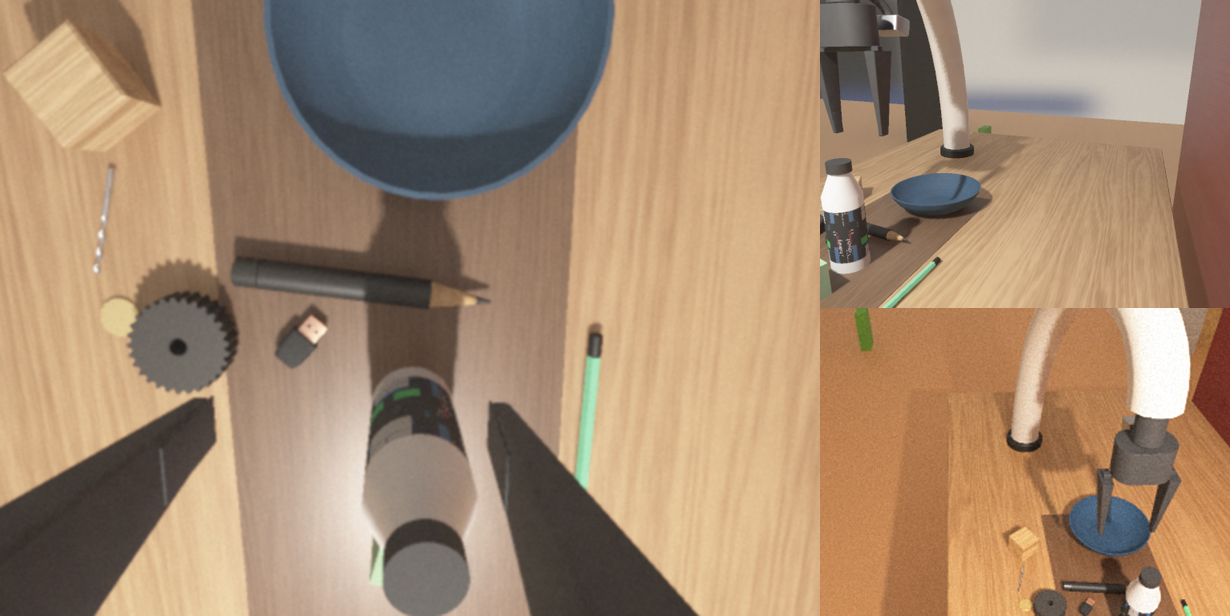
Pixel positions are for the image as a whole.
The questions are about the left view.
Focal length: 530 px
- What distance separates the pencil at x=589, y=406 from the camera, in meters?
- 0.32 meters
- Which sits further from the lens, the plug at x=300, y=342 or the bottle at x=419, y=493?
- the plug
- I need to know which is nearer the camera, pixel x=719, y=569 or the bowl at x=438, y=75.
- the bowl at x=438, y=75
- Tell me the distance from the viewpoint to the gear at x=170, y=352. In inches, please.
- 11 inches
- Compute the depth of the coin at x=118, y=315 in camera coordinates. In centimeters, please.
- 30 centimeters
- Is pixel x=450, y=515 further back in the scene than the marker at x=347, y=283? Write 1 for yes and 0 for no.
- 0
